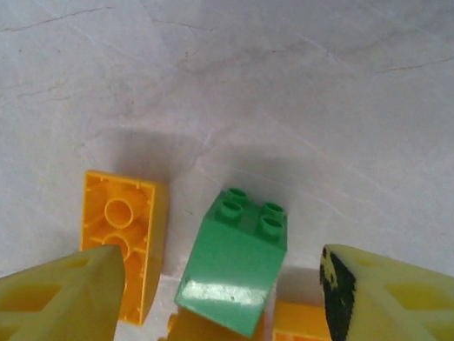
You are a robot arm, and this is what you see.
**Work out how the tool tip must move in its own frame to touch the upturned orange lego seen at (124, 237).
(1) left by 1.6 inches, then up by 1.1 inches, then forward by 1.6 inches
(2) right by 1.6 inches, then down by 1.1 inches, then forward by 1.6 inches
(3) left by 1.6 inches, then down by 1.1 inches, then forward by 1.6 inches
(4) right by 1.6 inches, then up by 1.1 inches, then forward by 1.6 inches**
3

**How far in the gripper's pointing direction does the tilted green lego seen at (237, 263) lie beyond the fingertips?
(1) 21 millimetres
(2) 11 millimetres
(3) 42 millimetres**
1

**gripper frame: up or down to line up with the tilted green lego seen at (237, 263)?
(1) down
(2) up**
1

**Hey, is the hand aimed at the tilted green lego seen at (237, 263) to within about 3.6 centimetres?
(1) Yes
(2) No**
1

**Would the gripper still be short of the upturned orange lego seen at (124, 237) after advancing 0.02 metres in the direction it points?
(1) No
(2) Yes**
2

